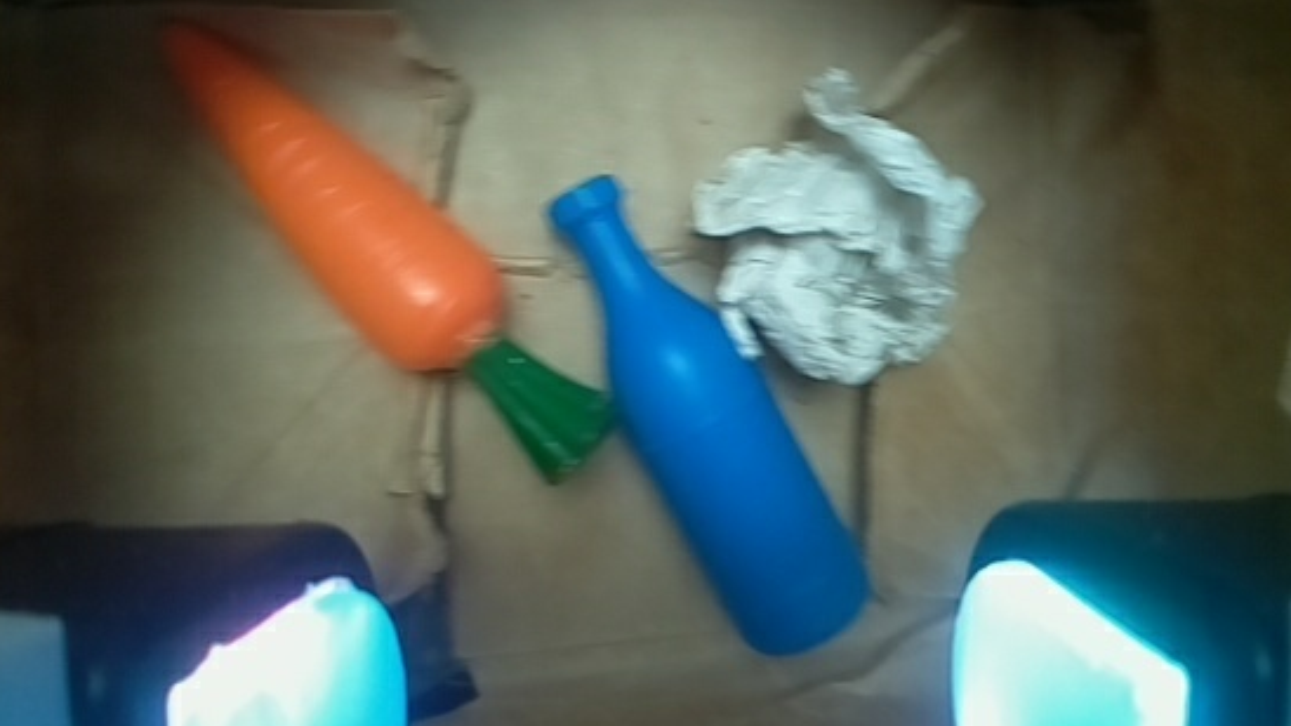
> Shifting the blue plastic bottle near x=698, y=411 which way, left or right in the camera view, would widen the horizontal gap between it and the carrot near x=404, y=274?
right
> From the camera's view, would pushing the blue plastic bottle near x=698, y=411 on its left side make it slide toward the carrot near x=404, y=274?
no
> Suppose the gripper picks items starting from the bottom of the frame and working up. Which of the blue plastic bottle near x=698, y=411 or the carrot near x=404, y=274 does it pick first?
the blue plastic bottle
